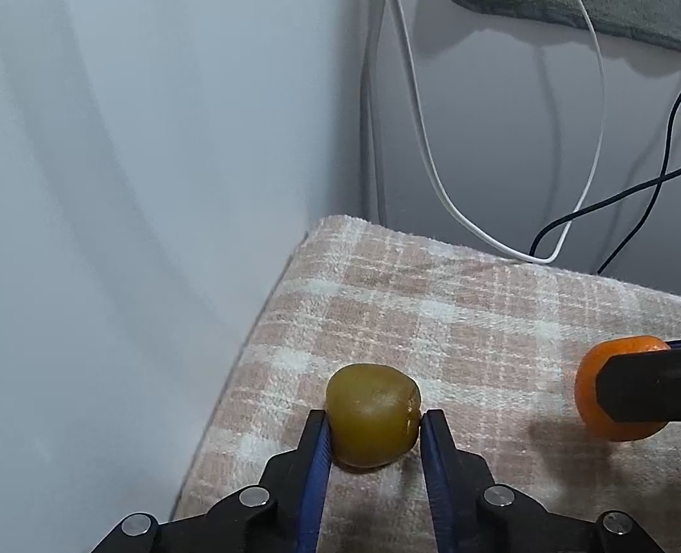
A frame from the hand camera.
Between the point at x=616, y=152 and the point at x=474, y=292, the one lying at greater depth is the point at x=616, y=152.
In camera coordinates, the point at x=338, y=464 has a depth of 0.12 m.
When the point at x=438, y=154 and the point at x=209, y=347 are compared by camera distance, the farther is the point at x=438, y=154.
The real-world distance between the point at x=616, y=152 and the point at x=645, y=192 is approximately 0.05 m.
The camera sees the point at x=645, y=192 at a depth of 0.27 m.
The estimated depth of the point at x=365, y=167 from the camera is 0.34 m.
